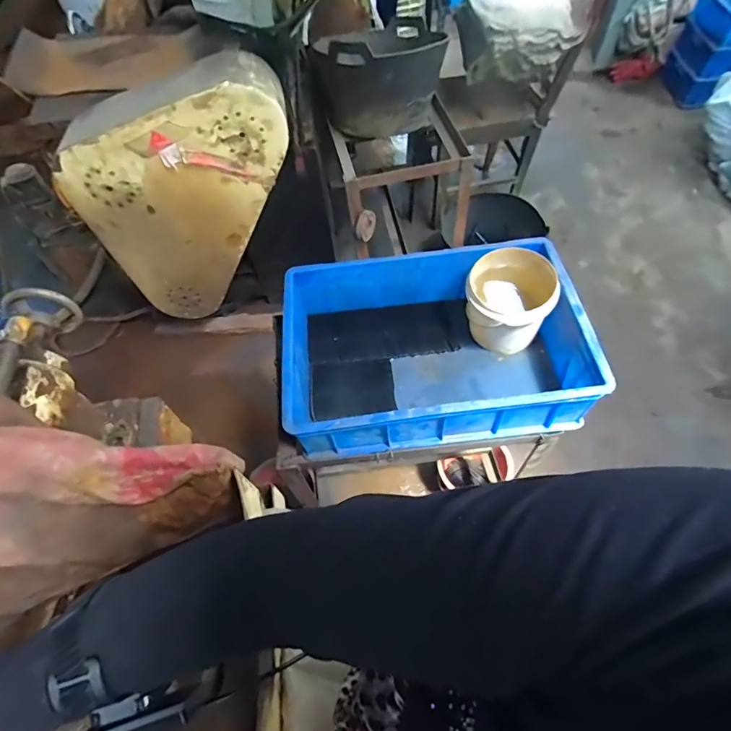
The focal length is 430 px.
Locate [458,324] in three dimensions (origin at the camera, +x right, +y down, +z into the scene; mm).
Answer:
(197, -86, 910)

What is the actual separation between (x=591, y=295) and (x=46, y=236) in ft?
7.189

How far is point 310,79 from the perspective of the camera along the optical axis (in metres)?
1.372

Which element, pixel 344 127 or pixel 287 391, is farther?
pixel 344 127

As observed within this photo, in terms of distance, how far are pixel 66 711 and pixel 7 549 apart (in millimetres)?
260

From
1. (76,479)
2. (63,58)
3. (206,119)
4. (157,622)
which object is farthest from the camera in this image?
(63,58)

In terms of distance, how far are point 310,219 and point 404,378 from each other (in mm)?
739

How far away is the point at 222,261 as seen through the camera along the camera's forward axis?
4.378 ft

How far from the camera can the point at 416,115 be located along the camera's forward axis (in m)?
1.234

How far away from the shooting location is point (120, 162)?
40.49 inches

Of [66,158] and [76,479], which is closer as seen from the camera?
[76,479]

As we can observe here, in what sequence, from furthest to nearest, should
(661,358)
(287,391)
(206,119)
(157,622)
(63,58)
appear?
1. (661,358)
2. (63,58)
3. (206,119)
4. (287,391)
5. (157,622)

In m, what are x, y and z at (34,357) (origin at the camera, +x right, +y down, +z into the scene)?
(-0.506, -0.013, 0.656)

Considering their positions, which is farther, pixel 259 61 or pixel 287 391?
pixel 259 61

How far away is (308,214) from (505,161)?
1.170 m

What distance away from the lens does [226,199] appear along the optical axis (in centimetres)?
115.3

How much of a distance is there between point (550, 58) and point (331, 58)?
73.5cm

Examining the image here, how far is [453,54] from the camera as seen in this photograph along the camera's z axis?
1.656 metres

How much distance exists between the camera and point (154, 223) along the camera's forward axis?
1189mm

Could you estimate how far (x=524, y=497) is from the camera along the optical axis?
180mm

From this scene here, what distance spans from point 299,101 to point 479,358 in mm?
846

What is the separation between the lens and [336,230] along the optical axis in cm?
186.0

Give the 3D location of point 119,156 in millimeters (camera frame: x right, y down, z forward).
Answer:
(-583, -496, 1017)
